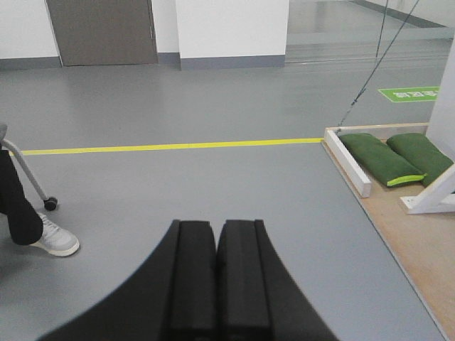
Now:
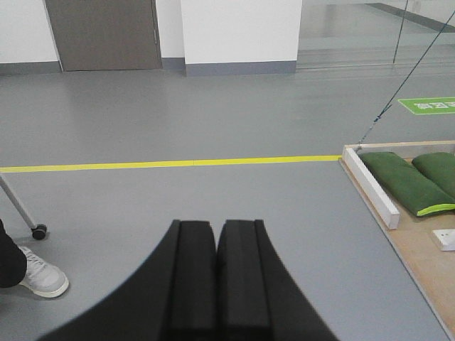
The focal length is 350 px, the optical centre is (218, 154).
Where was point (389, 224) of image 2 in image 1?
[362, 193]
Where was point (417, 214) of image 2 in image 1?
[387, 184]
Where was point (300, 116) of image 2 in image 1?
[287, 105]
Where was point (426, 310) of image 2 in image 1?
[390, 260]
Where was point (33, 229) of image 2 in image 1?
[45, 201]
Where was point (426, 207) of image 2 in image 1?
[395, 178]
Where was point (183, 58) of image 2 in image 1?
[177, 53]
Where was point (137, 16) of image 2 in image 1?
[134, 13]
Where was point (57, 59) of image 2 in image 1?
[58, 55]
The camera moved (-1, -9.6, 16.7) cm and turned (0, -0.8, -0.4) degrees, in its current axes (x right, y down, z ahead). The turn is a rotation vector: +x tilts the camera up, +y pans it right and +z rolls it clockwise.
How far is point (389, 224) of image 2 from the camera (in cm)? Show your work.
In image 1: (362, 193)
Lens distortion: small
Corrected for the turn = (362, 193) rotated by (0, 0.8, 0.4) degrees = (367, 194)
Disparity in y = 194 - 224 = -30 px
Pixels from centre = 194 - 154 = 40 px
Depth = (focal length * move down - pixels from centre * move ahead) / disparity = (350 * (-9.6) - 40 * 16.7) / (-30) = (-3360 - 668) / (-30) = -4028 / (-30) = 134.3 cm
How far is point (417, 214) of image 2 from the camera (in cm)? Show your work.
In image 1: (387, 184)
Lens distortion: small
Corrected for the turn = (387, 184) rotated by (0, 0.8, 0.4) degrees = (393, 185)
Disparity in y = 185 - 214 = -29 px
Pixels from centre = 185 - 154 = 31 px
Depth = (focal length * move down - pixels from centre * move ahead) / disparity = (350 * (-9.6) - 31 * 16.7) / (-29) = (-3360 - 517.7) / (-29) = -3877.7 / (-29) = 133.7 cm
